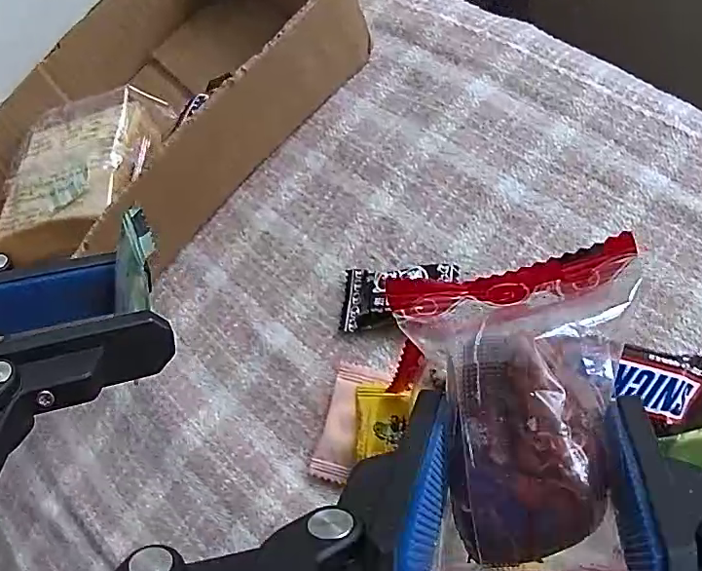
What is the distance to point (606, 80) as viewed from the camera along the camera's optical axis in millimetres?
266

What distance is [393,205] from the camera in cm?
27.6

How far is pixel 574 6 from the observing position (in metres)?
0.730

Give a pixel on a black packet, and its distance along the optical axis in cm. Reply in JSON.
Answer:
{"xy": [391, 297], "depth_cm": 13.3}

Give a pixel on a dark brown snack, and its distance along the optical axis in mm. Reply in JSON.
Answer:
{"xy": [529, 421], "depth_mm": 100}

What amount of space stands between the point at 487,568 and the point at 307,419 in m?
0.155

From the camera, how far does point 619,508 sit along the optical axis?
0.297 ft

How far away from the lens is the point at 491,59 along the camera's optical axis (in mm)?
289

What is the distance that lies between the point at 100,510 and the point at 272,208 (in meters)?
0.176

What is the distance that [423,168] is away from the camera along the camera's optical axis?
278 millimetres

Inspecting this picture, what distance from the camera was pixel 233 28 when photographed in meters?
0.368

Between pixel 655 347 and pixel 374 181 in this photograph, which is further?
pixel 374 181

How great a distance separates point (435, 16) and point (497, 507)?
287 millimetres

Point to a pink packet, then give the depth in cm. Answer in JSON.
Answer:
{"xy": [338, 425], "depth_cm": 23.9}

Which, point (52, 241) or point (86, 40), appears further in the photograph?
point (86, 40)

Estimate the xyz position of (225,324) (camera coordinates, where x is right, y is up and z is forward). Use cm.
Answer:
(-6.1, -1.9, 28.4)

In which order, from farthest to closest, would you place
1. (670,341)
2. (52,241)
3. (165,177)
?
(52,241) > (165,177) > (670,341)

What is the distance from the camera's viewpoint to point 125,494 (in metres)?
0.266

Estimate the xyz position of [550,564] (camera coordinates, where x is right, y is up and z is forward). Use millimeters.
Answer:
(34, -52, 98)

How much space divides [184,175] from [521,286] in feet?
0.647
